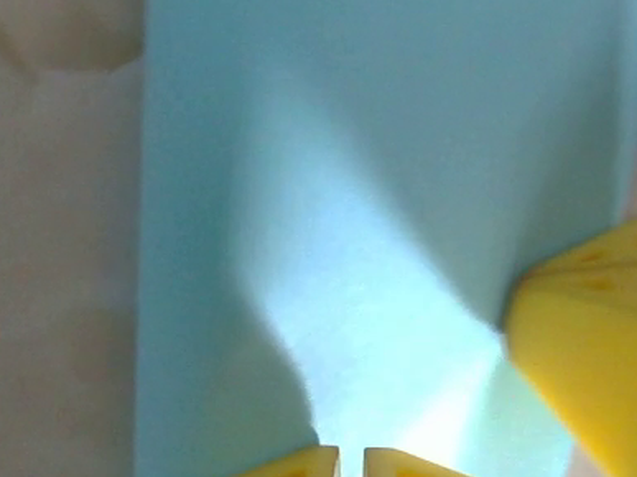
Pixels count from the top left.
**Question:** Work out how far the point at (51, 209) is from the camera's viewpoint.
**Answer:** Close to 7.7 cm.

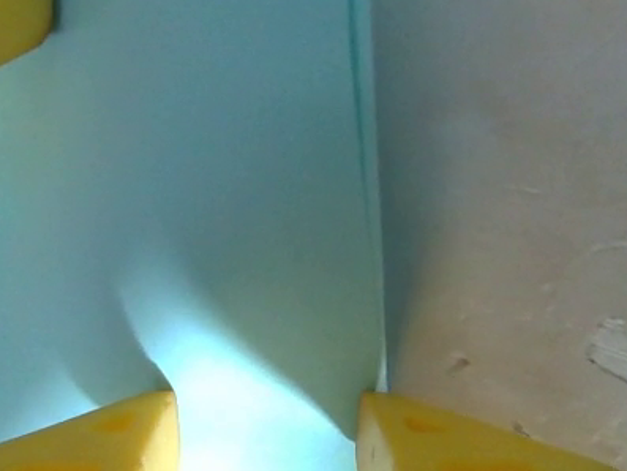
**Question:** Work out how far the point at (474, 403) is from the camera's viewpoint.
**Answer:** Close to 8.9 cm.

